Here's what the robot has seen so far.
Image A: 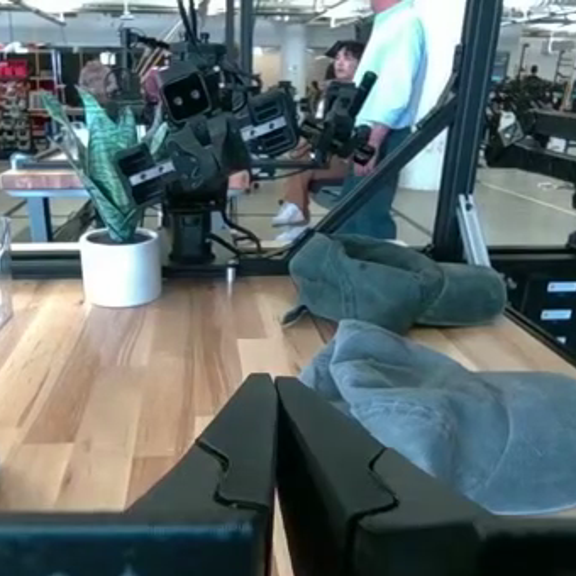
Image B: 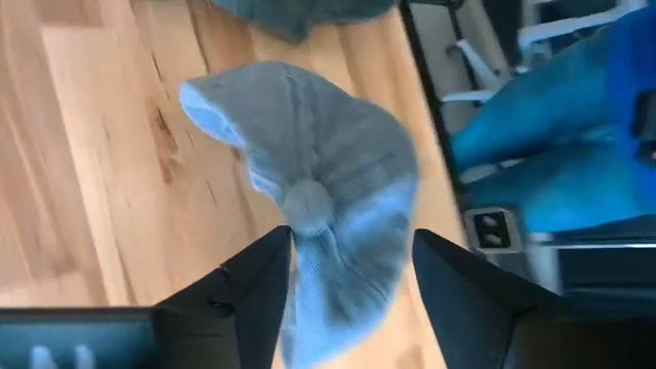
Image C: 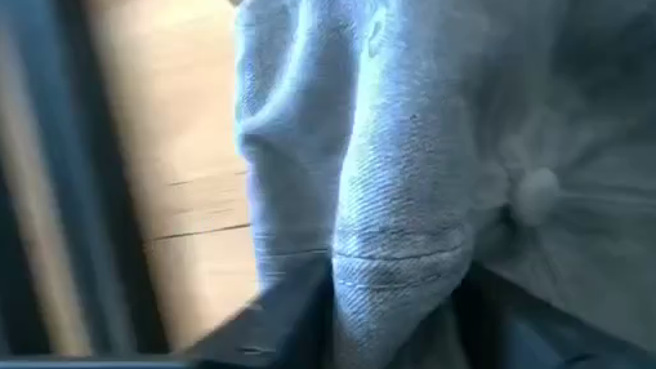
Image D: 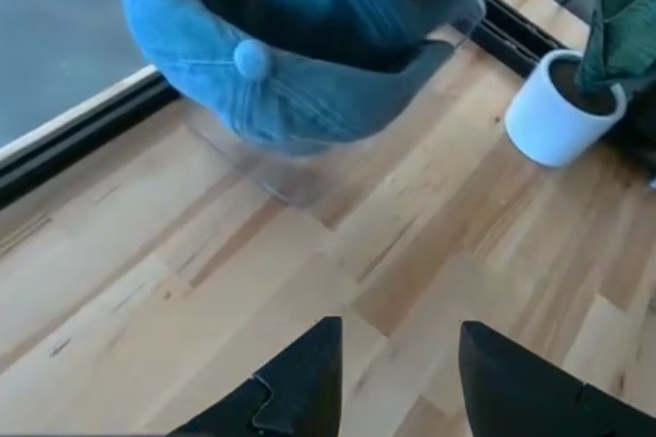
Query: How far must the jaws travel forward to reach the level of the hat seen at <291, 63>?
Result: About 5.9 inches
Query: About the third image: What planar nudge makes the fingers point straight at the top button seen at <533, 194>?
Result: Right by 1.5 inches, then up by 0.7 inches
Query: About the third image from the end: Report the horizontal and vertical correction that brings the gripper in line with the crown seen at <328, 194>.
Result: Left by 0.4 inches, then up by 0.4 inches
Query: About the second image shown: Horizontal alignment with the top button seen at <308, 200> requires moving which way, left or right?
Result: Left
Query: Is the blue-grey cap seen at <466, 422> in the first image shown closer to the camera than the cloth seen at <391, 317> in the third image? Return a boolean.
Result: False
